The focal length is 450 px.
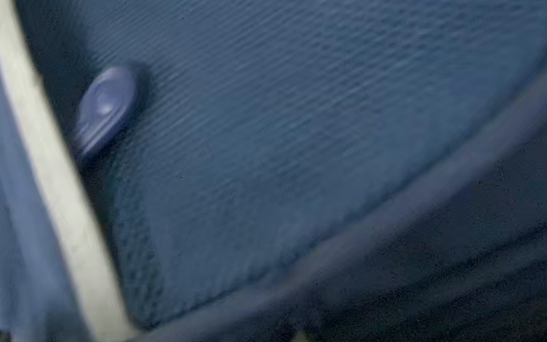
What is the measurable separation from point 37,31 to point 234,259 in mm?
74

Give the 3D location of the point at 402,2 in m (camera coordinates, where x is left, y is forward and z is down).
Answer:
(-0.020, 0.080, -0.026)

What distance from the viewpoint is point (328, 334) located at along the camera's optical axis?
10.4 centimetres

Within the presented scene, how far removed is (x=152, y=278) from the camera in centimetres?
9.2

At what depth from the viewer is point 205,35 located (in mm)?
91

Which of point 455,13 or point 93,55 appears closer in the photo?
point 455,13

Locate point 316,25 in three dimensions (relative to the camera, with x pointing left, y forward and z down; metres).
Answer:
(-0.007, 0.084, -0.025)

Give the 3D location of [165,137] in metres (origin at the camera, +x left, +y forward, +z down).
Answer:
(0.022, 0.093, -0.006)

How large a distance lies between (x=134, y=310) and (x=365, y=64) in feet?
0.204

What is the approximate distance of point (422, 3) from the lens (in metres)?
0.079

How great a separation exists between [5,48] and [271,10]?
6.6 centimetres

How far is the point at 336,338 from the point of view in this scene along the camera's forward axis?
0.105m

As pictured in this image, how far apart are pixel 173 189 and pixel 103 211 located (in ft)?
0.057

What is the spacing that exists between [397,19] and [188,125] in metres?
0.041

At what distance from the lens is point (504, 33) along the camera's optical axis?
0.076 m

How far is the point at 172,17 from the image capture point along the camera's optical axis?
3.73 inches

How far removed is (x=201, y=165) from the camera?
0.091 metres

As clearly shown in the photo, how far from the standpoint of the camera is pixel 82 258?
0.093 metres
